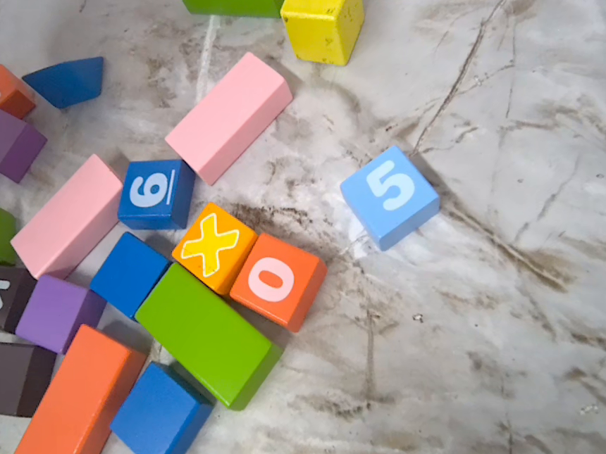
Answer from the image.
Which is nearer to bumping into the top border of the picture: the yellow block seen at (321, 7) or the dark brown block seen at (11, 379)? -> The yellow block
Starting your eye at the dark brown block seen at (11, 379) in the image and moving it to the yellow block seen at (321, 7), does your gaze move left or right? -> Right
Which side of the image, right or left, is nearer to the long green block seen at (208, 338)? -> Left
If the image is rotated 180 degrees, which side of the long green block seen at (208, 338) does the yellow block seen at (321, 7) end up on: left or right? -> Left
